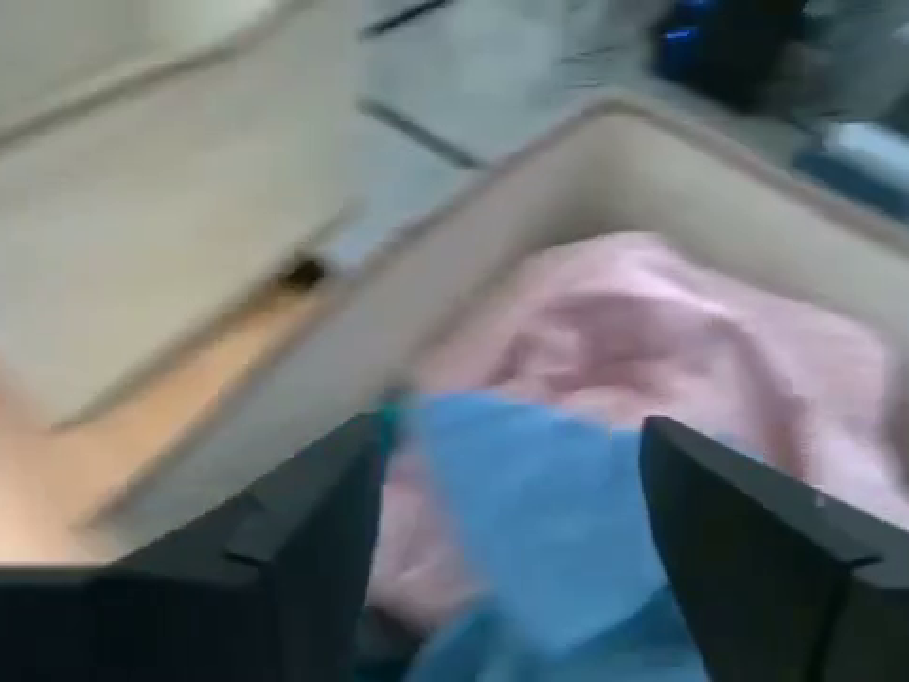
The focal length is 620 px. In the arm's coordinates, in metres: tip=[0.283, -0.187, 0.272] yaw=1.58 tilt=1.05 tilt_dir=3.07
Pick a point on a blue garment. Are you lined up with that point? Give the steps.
Blue garment: at (548, 512)
Going straight down, the gripper lands: below the image
Gap right in the image ≈ 0.033 m
Gap up in the image ≈ 0.034 m
Image right, in the arm's axes = (cos(yaw), sin(yaw)) = (cos(1.58), sin(1.58)) = (-0.009, 1.000)
Image up, in the arm's axes = (-sin(yaw), cos(yaw)) = (-1.000, -0.009)
Move = gap right * image right + gap up * image up = 0.033 * (-0.009, 1.000) + 0.034 * (-1.000, -0.009) = (-0.034, 0.033) m
Target = tip + move = (0.283, -0.187) + (-0.034, 0.033) = (0.249, -0.154) m
Distance to move = sqrt((-0.034)^2 + 0.033^2) = 0.047 m
Lined up (within 0.02 m)? 0.047 >= 0.02, so no
